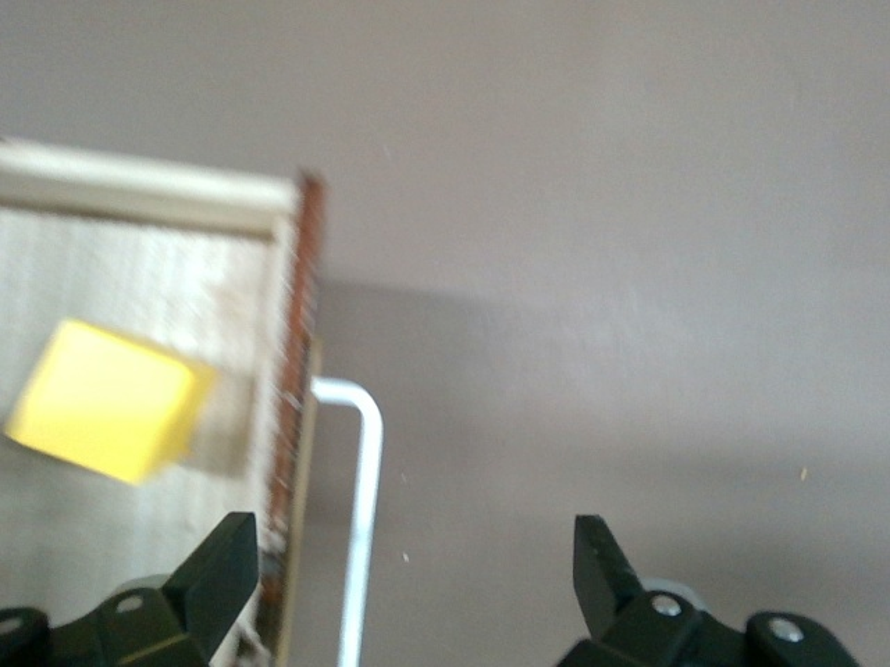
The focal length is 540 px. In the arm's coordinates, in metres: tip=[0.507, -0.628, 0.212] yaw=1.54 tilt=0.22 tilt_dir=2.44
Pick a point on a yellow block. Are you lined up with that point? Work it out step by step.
Yellow block: pixel (109, 403)
Spot straight below the gripper: (392, 453)
Offset right in the picture: about -0.121 m
Offset up in the picture: about 0.042 m
Picture right, in the arm's axes = (cos(yaw), sin(yaw)) = (cos(1.54), sin(1.54)) = (0.031, 1.000)
Picture up, in the arm's axes = (-sin(yaw), cos(yaw)) = (-1.000, 0.031)
Move = offset right * picture right + offset up * picture up = -0.121 * (0.031, 1.000) + 0.042 * (-1.000, 0.031) = (-0.046, -0.120) m
Target = tip + move = (0.507, -0.628) + (-0.046, -0.120) = (0.461, -0.748) m
Distance to move = sqrt((-0.046)^2 + (-0.120)^2) = 0.129 m
Lined up (within 0.02 m)? 0.129 >= 0.02, so no
